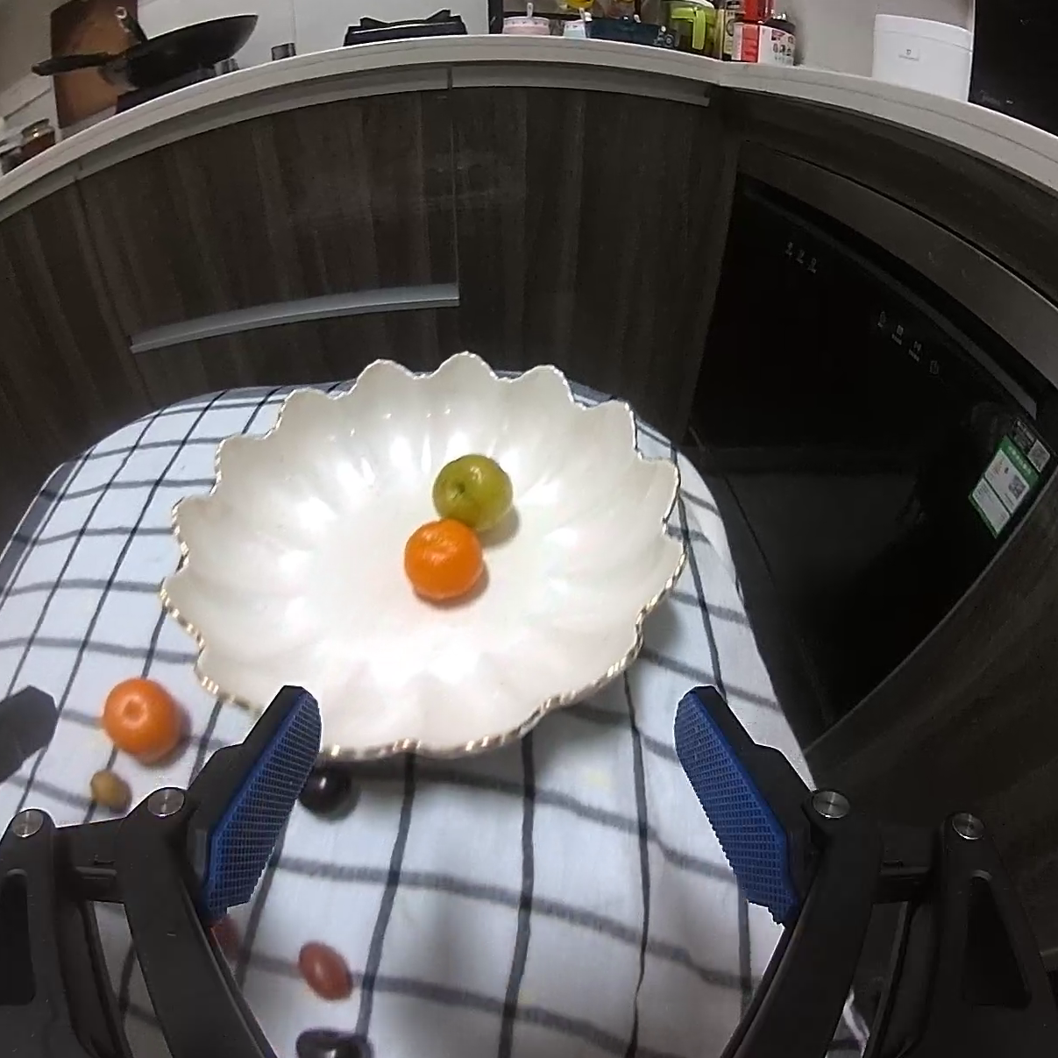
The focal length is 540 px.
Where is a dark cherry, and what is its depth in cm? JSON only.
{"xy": [326, 793], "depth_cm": 22.1}
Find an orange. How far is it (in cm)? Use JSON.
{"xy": [443, 564], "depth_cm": 28.7}
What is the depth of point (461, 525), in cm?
30.0
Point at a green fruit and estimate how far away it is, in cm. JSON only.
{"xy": [472, 493], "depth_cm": 30.9}
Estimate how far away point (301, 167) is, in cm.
58.3
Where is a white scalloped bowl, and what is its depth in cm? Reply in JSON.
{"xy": [287, 587], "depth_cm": 31.4}
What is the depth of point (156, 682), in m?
0.248
